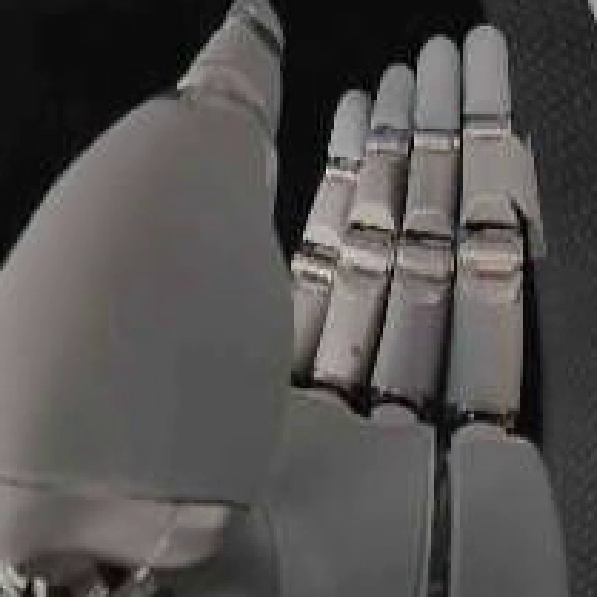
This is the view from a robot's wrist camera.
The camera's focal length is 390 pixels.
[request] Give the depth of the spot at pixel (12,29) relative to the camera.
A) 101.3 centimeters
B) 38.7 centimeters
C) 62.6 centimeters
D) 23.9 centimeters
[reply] C
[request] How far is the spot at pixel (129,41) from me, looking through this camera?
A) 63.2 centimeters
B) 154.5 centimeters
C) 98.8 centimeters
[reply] A
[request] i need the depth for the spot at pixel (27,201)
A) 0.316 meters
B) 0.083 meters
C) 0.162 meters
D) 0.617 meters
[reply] D
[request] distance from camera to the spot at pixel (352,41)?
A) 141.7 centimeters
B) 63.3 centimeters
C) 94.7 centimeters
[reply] B
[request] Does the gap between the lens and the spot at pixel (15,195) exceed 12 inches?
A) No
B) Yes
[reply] B
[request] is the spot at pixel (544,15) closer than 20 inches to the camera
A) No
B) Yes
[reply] B
